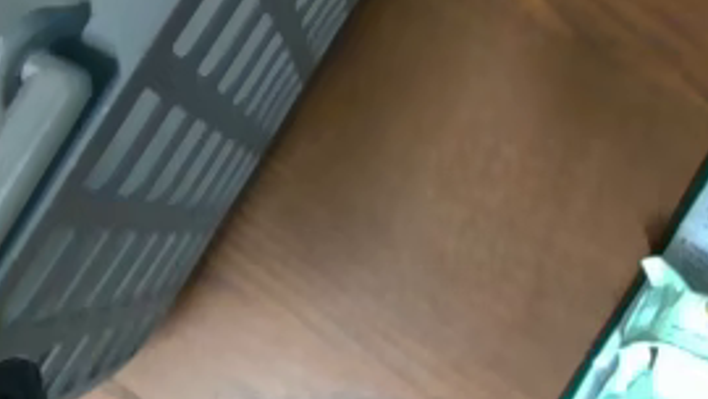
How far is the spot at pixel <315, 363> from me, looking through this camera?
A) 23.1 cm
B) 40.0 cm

B) 40.0 cm

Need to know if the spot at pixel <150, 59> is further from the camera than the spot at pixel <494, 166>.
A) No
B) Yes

A) No

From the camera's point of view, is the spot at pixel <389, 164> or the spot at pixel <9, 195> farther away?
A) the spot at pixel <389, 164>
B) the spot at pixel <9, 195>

A) the spot at pixel <389, 164>

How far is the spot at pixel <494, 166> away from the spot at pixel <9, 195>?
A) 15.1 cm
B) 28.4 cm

B) 28.4 cm

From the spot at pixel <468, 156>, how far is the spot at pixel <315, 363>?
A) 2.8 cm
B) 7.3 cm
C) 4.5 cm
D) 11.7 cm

D) 11.7 cm

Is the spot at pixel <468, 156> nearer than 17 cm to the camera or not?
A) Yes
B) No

B) No

